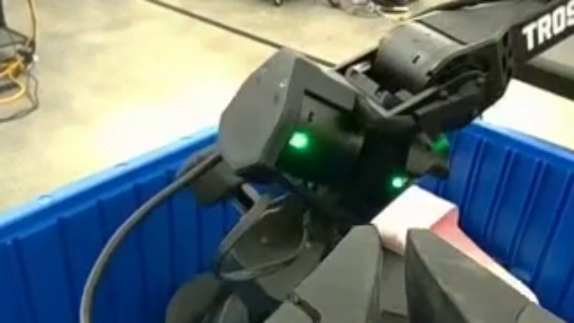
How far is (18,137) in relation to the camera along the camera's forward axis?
2528mm

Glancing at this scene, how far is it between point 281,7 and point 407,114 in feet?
13.577

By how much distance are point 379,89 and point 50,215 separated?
0.242 meters

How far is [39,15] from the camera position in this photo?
12.650ft

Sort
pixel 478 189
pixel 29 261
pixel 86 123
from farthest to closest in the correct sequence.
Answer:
pixel 86 123, pixel 478 189, pixel 29 261

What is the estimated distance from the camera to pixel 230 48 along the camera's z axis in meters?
3.558

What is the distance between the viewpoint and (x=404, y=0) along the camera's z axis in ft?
14.643

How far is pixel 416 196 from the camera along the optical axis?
60.3 centimetres

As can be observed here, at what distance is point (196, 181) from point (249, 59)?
10.091 feet

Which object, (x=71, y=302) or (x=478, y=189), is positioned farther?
(x=478, y=189)

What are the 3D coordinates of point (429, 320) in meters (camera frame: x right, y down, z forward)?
(0.021, 0.023, 0.083)

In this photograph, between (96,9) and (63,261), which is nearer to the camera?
(63,261)

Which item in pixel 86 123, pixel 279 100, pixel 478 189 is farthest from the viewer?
pixel 86 123

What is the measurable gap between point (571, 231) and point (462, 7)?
28.4 cm

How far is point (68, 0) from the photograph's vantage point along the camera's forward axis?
4148 mm

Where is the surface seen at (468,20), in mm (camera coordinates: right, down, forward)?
(120, -93, 368)

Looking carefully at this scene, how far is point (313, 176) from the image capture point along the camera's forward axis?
13.61 inches

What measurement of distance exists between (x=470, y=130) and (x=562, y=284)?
184 millimetres

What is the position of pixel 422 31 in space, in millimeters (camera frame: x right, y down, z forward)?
(88, -85, 366)

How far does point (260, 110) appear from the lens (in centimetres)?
33.2

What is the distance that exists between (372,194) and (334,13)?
4.081 metres

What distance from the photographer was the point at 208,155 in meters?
0.424

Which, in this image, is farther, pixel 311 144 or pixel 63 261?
pixel 63 261
